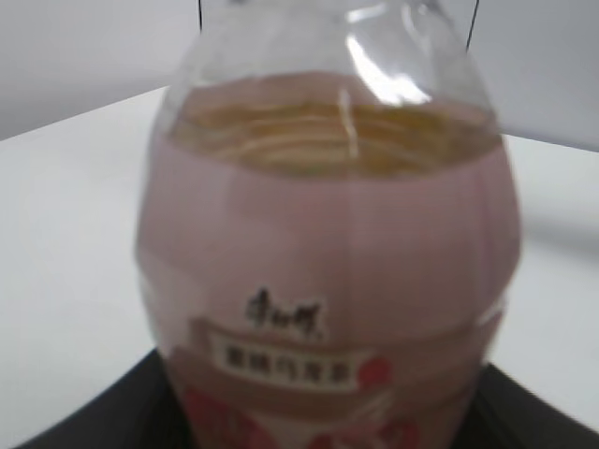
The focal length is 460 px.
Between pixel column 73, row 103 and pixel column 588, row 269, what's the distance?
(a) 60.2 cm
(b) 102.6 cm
a
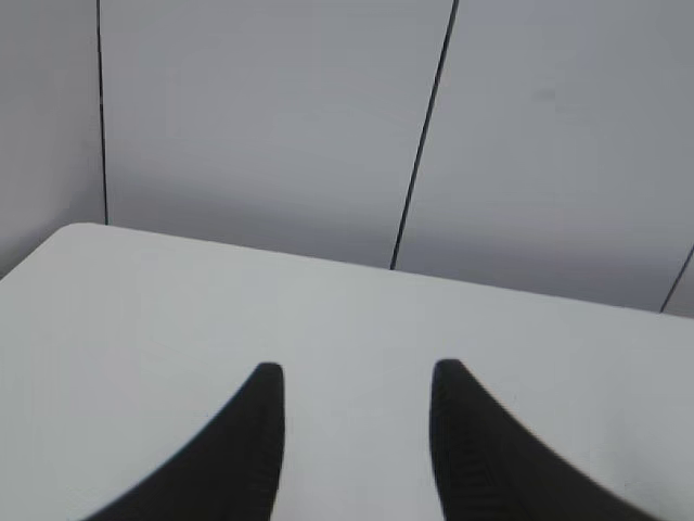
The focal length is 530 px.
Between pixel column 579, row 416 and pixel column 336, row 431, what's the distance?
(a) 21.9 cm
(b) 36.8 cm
a
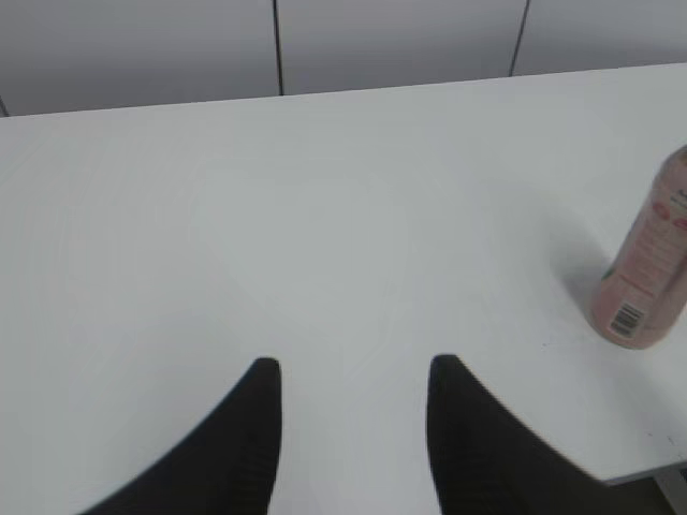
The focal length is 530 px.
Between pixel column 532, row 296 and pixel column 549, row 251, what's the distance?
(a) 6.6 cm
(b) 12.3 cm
a
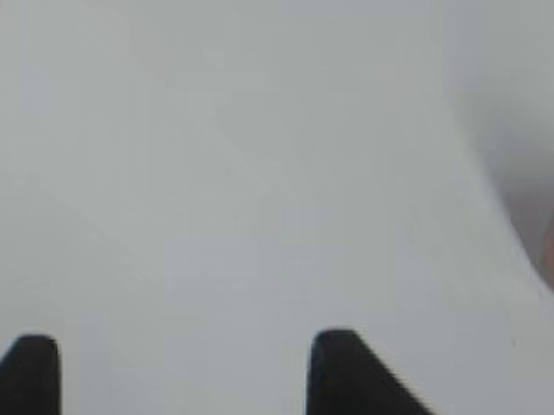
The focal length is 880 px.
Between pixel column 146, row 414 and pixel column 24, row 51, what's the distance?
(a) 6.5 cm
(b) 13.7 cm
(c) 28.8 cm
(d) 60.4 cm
c
